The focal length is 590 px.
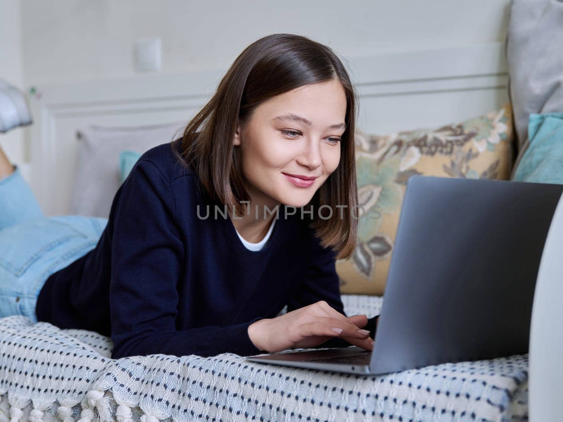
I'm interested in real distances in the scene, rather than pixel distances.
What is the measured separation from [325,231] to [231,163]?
24cm

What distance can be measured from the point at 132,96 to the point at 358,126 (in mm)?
851

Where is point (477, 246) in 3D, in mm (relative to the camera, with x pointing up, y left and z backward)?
(-34, -185, -560)

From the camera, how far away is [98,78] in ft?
7.14

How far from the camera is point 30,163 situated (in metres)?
2.29

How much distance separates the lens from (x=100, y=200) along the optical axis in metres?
1.85

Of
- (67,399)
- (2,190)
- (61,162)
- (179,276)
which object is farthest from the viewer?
(61,162)

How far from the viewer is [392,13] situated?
5.46 feet

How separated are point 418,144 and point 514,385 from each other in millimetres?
942

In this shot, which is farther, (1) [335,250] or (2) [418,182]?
(1) [335,250]

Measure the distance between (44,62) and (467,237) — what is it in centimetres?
214

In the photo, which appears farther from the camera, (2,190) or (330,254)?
(2,190)

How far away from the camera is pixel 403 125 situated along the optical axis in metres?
1.66

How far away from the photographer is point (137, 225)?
2.84 feet

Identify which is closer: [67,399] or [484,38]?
[67,399]

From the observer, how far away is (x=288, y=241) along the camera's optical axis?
108 centimetres

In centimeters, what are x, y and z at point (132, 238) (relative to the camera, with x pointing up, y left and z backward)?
(-4, 21, -86)

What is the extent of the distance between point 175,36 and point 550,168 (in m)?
1.36

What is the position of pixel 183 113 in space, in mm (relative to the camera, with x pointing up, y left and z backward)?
(323, 324, -1971)

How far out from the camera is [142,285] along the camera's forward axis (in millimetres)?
837

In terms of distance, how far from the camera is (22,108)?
1.68 m

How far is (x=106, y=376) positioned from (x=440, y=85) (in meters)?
1.21

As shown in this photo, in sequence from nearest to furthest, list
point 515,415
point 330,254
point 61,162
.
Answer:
1. point 515,415
2. point 330,254
3. point 61,162
